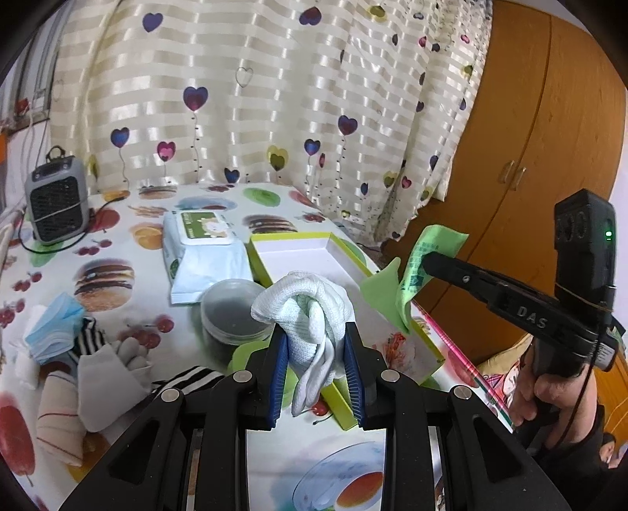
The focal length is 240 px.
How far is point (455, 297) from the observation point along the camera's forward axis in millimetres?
906

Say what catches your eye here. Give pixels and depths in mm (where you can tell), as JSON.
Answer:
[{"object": "blue face mask", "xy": [55, 326]}, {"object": "green cloth", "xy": [412, 275], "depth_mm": 179}, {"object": "bunched white cloth", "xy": [304, 303], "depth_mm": 107}, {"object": "round lidded plastic tub", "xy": [236, 307], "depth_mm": 203}, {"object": "small grey heater", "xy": [57, 201]}, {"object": "wipes pack", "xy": [200, 248], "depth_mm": 237}]

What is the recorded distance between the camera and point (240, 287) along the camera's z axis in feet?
0.725

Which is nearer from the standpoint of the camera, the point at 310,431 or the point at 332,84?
the point at 310,431

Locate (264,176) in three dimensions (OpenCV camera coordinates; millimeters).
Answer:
(-140, -260, 651)

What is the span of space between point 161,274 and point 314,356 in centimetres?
26.3

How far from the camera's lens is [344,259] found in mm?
400

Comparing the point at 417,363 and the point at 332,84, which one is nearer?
the point at 417,363

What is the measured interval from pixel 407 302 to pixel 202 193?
1.593 ft

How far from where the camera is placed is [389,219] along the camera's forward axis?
1005mm

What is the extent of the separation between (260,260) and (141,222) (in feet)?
0.813

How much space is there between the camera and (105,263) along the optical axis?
0.809 feet

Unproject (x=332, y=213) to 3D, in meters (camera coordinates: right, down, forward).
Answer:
(0.069, -0.195, 0.868)

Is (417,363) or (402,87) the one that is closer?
(417,363)

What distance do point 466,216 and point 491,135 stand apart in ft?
1.185

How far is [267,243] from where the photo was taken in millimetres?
364

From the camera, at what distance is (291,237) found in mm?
383

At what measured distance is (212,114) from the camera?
0.462m
